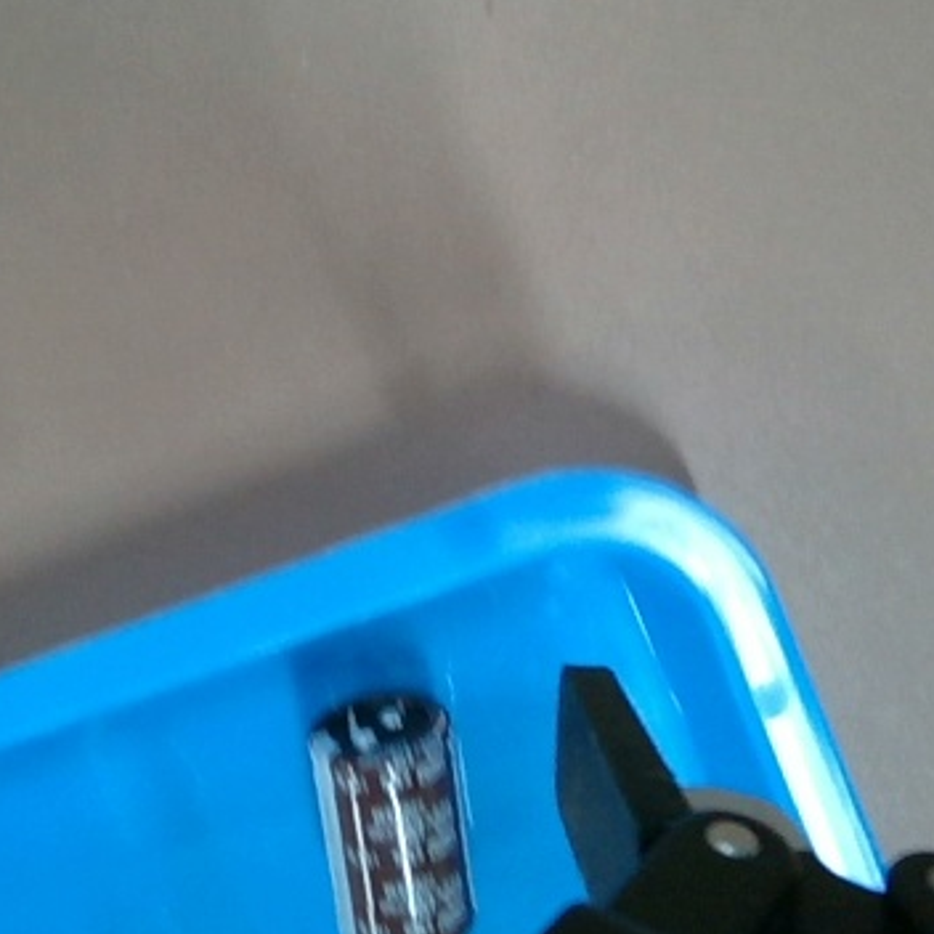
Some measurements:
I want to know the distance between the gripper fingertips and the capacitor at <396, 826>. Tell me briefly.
Straight-line range from the fingertips to the capacitor at <396, 826>: 58mm.
